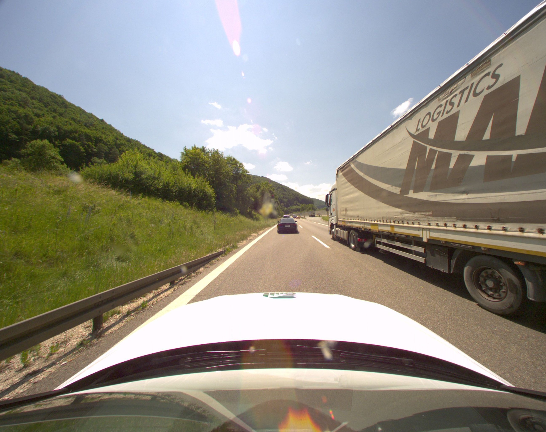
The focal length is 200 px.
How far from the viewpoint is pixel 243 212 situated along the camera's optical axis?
42231 mm

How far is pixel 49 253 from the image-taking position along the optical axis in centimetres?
575

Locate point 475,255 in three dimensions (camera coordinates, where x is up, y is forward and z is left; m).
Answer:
(-0.69, 3.51, -3.42)

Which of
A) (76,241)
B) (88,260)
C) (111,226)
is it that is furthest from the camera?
(111,226)

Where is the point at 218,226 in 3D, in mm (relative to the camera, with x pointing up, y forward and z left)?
(-1141, 20943, 5971)

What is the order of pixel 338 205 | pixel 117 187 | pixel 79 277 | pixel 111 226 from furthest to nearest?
1. pixel 117 187
2. pixel 338 205
3. pixel 111 226
4. pixel 79 277

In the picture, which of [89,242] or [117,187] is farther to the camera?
[117,187]

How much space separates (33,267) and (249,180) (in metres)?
47.7

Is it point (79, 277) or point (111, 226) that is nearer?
point (79, 277)

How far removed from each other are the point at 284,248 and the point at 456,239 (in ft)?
23.0

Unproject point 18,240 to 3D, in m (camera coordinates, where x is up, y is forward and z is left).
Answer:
(-0.68, 5.53, 6.99)

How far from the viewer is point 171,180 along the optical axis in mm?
25194

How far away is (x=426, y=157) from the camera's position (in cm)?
437

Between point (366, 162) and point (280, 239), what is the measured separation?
822cm

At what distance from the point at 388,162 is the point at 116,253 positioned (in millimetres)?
9066

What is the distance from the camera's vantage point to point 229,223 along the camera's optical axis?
1010 inches

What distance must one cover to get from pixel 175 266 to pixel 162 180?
21.8 m

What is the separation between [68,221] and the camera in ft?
24.6

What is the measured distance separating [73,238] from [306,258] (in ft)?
25.9

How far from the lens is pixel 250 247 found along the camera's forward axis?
10347mm

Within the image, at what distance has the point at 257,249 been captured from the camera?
9829 millimetres

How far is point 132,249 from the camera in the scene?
25.5 feet

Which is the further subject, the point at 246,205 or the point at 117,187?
the point at 246,205
